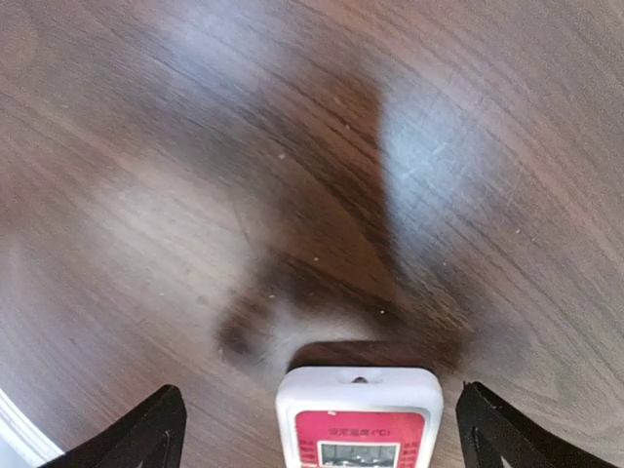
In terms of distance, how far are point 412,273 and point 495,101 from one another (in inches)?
2.21

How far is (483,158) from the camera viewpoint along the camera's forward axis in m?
0.084

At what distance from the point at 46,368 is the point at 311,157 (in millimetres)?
197

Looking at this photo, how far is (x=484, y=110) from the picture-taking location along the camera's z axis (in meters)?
0.080

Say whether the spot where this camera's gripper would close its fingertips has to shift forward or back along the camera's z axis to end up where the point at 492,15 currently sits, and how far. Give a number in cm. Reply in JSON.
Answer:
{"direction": "back", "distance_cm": 2.0}

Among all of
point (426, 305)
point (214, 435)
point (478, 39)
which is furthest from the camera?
point (214, 435)

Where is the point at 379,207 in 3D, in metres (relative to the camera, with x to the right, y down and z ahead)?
(0.018, -0.007, 0.091)

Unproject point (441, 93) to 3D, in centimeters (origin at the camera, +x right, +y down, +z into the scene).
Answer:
(3.4, -3.8, 8.1)

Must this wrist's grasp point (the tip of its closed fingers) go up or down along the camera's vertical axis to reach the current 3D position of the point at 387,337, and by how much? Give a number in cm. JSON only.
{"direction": "up", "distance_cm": 2.0}

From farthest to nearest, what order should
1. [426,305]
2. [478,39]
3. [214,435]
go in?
1. [214,435]
2. [426,305]
3. [478,39]

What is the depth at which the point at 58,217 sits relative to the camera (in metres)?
0.110

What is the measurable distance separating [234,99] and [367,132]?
0.129ft

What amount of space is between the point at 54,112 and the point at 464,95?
149 mm

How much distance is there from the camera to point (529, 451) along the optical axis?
0.052m

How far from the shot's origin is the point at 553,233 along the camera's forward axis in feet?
0.280

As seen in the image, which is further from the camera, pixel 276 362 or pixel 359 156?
pixel 276 362

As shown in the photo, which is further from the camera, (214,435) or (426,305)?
(214,435)

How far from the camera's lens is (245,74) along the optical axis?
0.087m

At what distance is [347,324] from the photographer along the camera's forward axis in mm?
102

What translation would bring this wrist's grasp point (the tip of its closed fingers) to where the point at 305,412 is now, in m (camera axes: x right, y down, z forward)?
(-0.005, 0.003, 0.002)

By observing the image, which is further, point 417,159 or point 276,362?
point 276,362

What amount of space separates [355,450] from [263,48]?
13.2cm

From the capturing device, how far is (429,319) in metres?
0.098

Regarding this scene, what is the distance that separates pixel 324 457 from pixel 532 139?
124mm

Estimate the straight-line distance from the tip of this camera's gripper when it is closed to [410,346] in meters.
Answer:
0.035

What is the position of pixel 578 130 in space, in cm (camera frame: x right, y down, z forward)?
(8.1, -3.1, 7.6)

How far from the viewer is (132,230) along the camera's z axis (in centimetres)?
10.5
